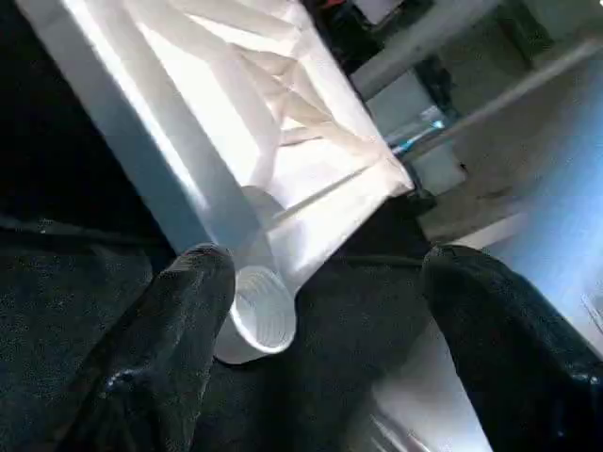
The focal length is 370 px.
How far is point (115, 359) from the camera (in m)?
0.061
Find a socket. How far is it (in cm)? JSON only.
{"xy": [260, 325], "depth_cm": 22.9}
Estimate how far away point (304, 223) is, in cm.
33.1
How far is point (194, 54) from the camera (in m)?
0.358
